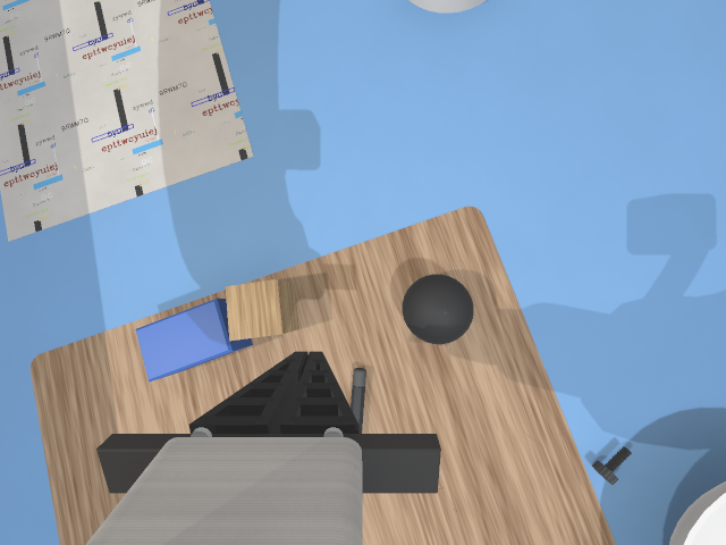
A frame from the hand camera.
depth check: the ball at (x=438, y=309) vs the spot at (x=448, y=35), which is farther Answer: the spot at (x=448, y=35)
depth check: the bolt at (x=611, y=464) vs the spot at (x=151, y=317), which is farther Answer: the spot at (x=151, y=317)
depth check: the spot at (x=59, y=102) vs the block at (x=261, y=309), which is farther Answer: the spot at (x=59, y=102)
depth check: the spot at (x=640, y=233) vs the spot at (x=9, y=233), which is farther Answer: the spot at (x=9, y=233)
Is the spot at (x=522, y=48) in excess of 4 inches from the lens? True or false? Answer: true
